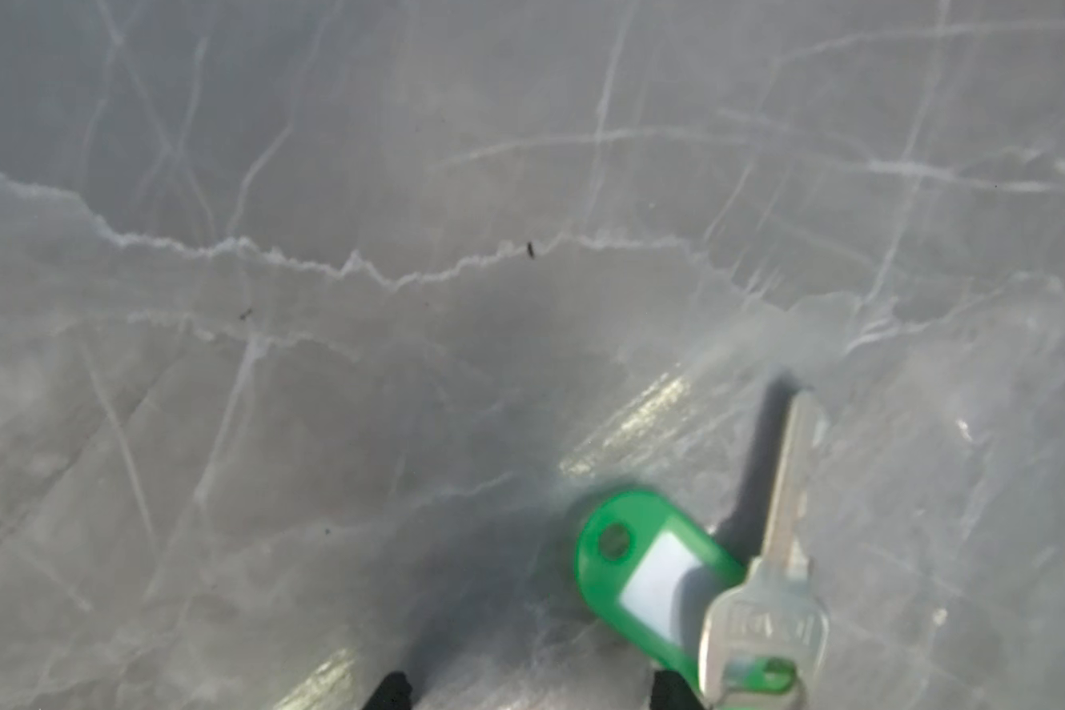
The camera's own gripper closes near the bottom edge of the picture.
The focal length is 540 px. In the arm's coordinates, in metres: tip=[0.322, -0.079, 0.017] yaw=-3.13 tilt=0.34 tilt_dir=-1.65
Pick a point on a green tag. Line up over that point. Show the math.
Green tag: at (651, 564)
Going straight down, the gripper lands at: (524, 677)
Gap right in the picture ≈ 0.023 m
Gap up in the picture ≈ 0.021 m
Picture right, in the arm's axes = (cos(yaw), sin(yaw)) = (cos(-3.13), sin(-3.13)) = (-1.000, -0.012)
Picture up, in the arm's axes = (-sin(yaw), cos(yaw)) = (0.012, -1.000)
Move = gap right × picture right + gap up × picture up = 0.023 × (-1.000, -0.012) + 0.021 × (0.012, -1.000) = (-0.023, -0.021) m
Goal = tip + move = (0.322, -0.079) + (-0.023, -0.021) = (0.299, -0.100) m
Distance to move = √((-0.023)² + (-0.021)²) = 0.031 m
Lined up already (within 0.02 m)? 0.031 ≥ 0.02, so no
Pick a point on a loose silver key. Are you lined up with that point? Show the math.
Loose silver key: at (775, 584)
Going straight down, the gripper lands at: (524, 677)
Gap right in the picture ≈ 0.046 m
Gap up in the picture ≈ 0.015 m
Picture right, in the arm's axes = (cos(yaw), sin(yaw)) = (cos(-3.13), sin(-3.13)) = (-1.000, -0.012)
Picture up, in the arm's axes = (-sin(yaw), cos(yaw)) = (0.012, -1.000)
Move = gap right × picture right + gap up × picture up = 0.046 × (-1.000, -0.012) + 0.015 × (0.012, -1.000) = (-0.046, -0.016) m
Goal = tip + move = (0.322, -0.079) + (-0.046, -0.016) = (0.276, -0.095) m
Distance to move = √((-0.046)² + (-0.016)²) = 0.049 m
Lined up (within 0.02 m)? 0.049 ≥ 0.02, so no
